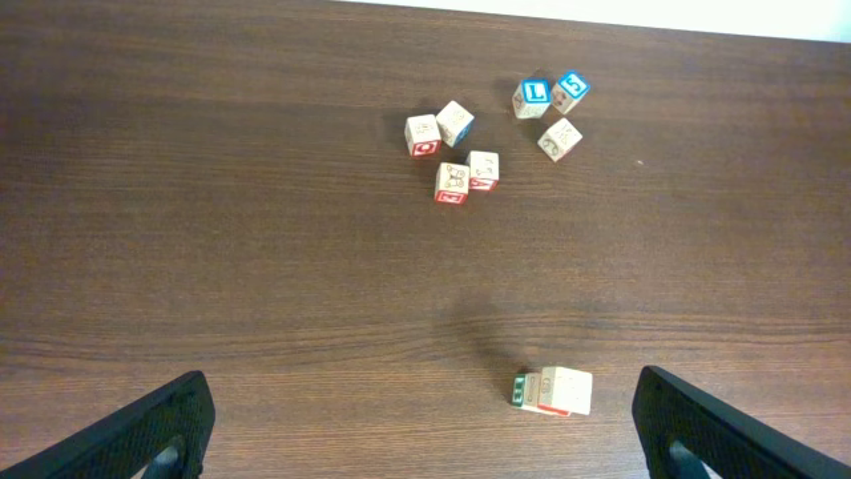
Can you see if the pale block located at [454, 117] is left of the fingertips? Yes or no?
No
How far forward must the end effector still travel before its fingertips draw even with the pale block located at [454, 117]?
Roughly 40 cm
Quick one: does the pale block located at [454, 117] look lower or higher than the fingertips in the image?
Higher
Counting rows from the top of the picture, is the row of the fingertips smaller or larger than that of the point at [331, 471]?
Smaller
